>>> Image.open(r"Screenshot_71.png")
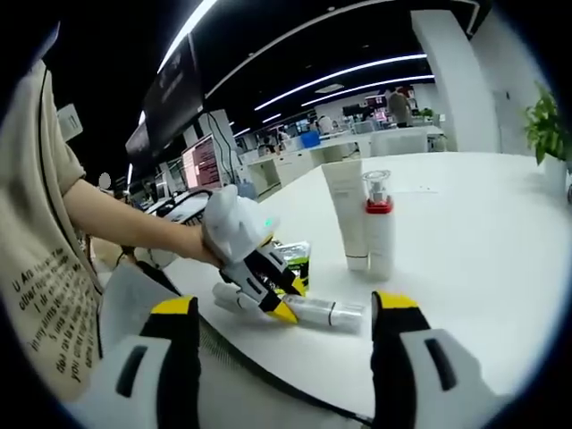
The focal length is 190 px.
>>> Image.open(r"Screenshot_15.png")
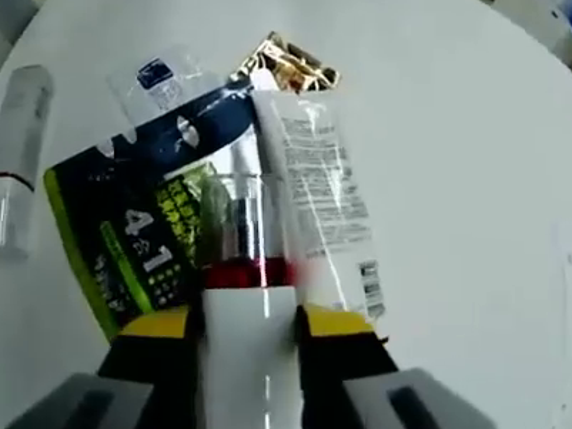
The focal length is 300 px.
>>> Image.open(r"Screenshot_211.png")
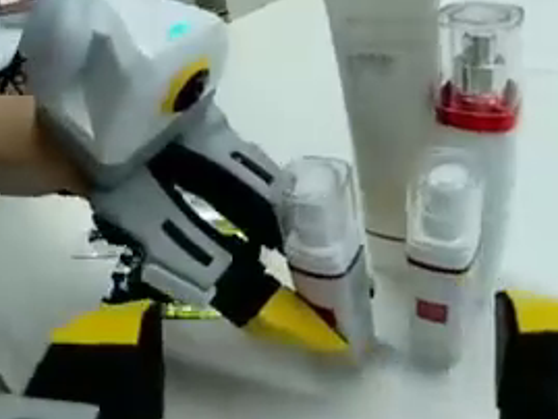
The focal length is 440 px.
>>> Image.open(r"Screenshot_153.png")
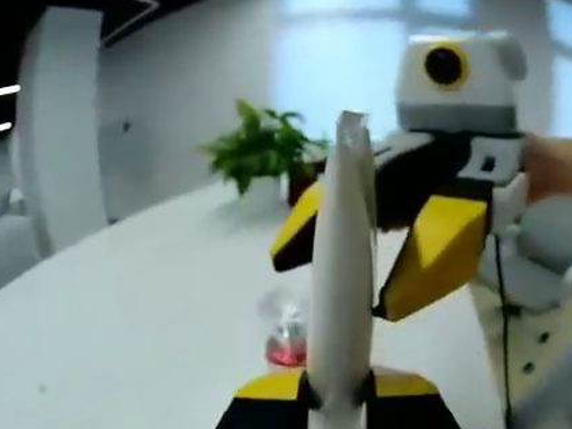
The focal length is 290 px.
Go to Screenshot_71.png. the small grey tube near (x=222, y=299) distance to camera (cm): 31
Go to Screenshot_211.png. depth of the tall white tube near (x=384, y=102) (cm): 20
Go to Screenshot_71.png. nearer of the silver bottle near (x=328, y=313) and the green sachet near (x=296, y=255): silver bottle
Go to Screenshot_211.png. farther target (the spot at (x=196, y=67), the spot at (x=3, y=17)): spot at (x=3, y=17)
